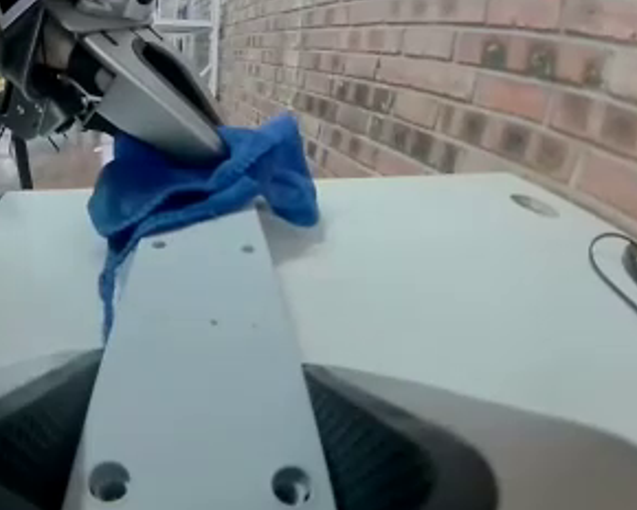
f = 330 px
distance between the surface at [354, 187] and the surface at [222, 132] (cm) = 16.4
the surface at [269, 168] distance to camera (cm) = 18.5
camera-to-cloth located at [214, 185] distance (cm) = 16.4
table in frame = yes
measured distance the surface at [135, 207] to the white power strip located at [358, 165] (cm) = no white power strip in this image
